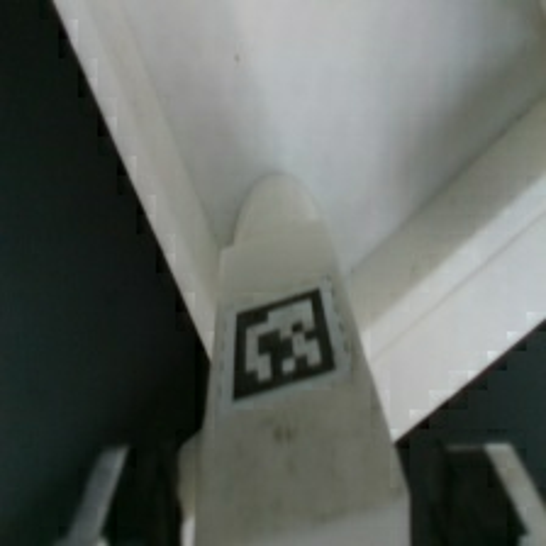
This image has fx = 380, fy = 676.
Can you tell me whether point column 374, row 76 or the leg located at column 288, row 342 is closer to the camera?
leg located at column 288, row 342

